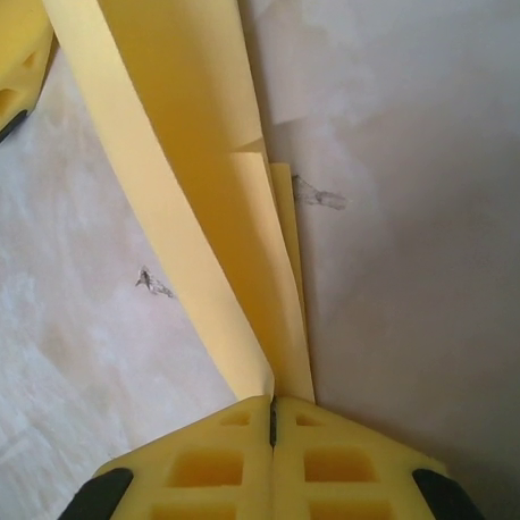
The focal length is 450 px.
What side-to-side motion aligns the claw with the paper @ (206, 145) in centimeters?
Best guess: 1.2 cm to the left.
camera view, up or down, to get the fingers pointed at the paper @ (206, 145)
That's a move up.
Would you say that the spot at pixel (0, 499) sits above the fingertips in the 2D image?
No.
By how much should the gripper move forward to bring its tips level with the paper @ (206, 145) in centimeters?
Still 1.0 cm.
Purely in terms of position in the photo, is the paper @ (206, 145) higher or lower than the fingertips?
In the photo, the paper @ (206, 145) appears higher than the fingertips.
